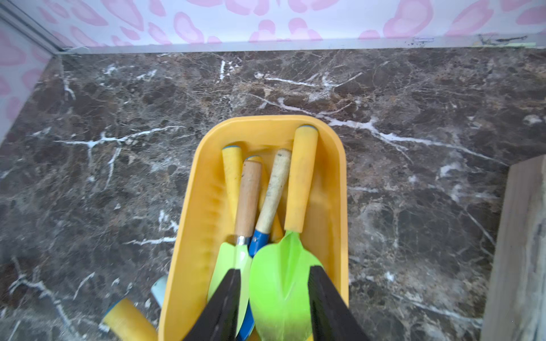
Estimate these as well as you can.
- green-bladed shovel in frame: yes
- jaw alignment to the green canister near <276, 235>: not in view
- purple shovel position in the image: no purple shovel in this image
